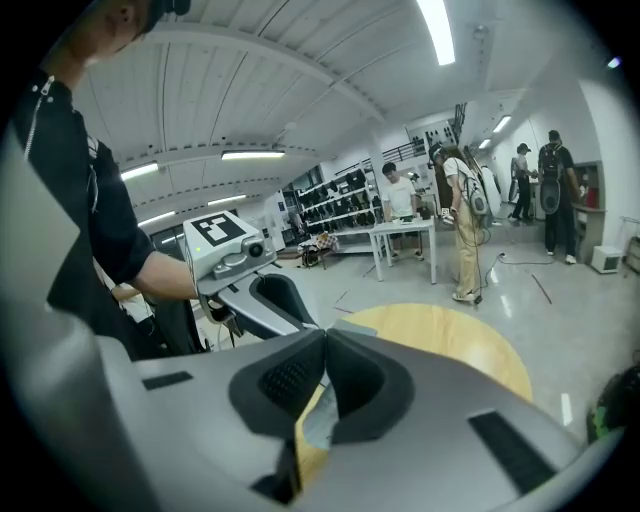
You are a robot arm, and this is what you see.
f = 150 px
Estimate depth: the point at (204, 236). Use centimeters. 14.2 centimeters
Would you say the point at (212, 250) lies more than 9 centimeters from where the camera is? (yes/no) yes
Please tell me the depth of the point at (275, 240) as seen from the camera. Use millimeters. 5577 millimeters
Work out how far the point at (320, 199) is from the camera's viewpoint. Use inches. 142.8 inches
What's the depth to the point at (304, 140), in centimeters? 297.3 centimeters
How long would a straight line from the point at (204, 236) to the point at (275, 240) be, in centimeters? 574.4 centimeters
